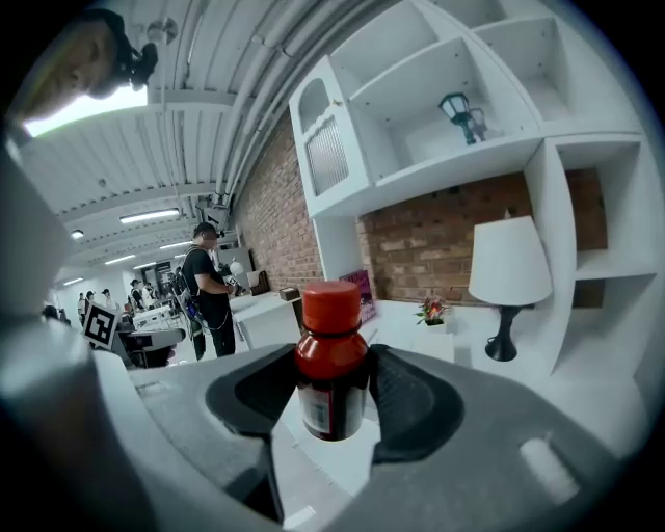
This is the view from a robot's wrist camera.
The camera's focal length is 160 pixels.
* **measured distance the small dark-red bottle at column 330, row 365 to the spot at pixel column 434, row 316 (centimeters):** 49.9
